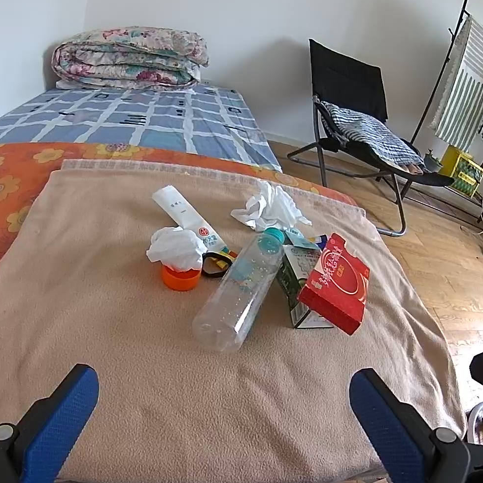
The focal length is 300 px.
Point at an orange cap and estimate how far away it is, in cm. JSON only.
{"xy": [180, 276], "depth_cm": 34.3}
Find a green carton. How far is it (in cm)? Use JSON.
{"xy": [293, 276], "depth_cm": 36.7}
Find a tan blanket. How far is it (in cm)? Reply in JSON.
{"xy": [170, 405], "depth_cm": 26.3}
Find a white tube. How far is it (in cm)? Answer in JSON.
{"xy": [187, 216], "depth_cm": 42.0}
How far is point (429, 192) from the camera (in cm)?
194.7
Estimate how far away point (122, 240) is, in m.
0.389
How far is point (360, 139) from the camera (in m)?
1.106
